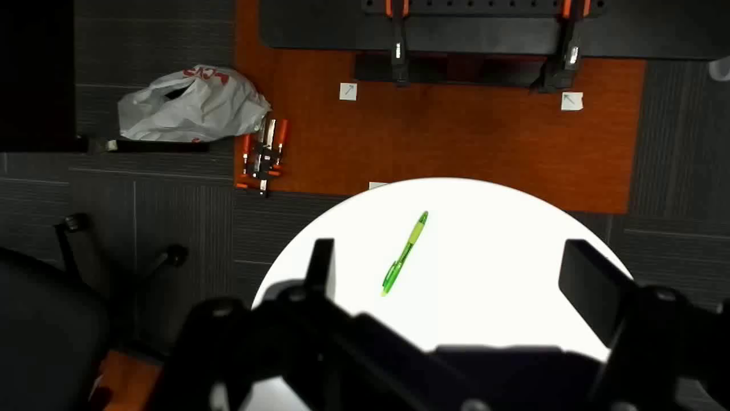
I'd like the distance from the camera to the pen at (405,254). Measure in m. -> 0.594 m
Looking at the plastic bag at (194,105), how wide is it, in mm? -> 218 mm
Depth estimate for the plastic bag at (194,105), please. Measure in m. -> 1.089 m
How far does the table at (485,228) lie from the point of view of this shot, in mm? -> 575 mm
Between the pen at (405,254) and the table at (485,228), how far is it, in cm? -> 11.6 cm
